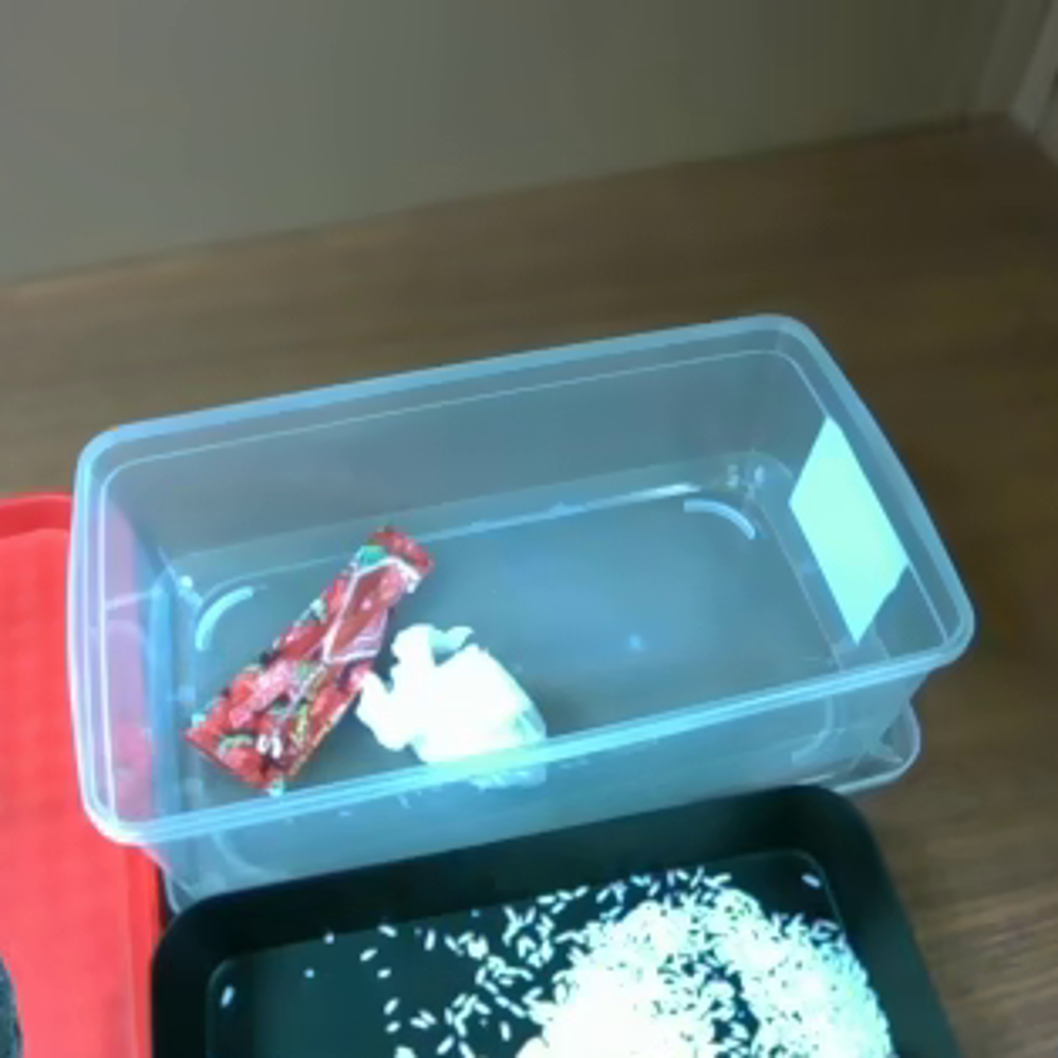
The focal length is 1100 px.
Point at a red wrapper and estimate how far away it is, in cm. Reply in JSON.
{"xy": [261, 729], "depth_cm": 45.6}
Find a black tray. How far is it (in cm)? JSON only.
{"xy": [261, 1056], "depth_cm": 39.9}
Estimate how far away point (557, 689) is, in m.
0.482
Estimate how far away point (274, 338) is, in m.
0.619
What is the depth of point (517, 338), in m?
0.620
